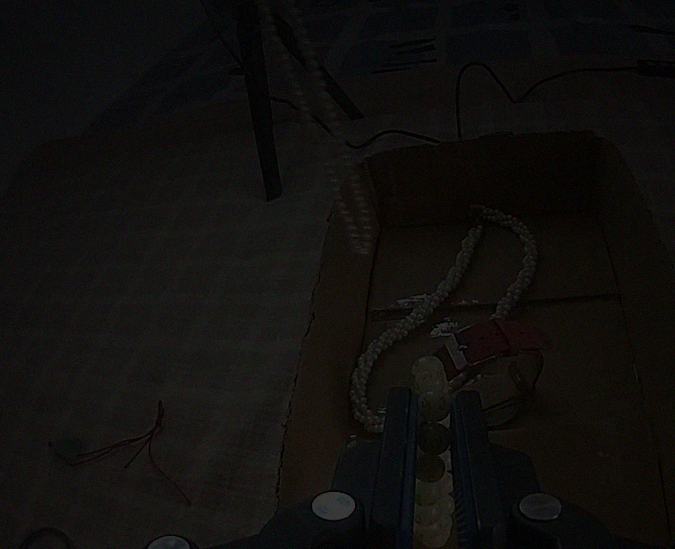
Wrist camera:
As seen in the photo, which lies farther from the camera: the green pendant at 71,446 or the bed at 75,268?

The bed.

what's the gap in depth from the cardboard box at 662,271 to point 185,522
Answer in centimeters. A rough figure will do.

5 centimeters.

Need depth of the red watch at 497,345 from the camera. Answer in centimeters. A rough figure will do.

22 centimeters.

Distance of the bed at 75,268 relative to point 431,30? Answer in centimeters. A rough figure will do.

58 centimeters.

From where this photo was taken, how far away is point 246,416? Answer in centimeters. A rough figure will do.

31 centimeters.

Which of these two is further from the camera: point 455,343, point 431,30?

Point 431,30.

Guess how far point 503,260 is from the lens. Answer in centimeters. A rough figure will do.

33 centimeters.

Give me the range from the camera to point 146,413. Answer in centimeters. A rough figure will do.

33 centimeters.

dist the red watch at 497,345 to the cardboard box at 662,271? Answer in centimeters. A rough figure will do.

9 centimeters.

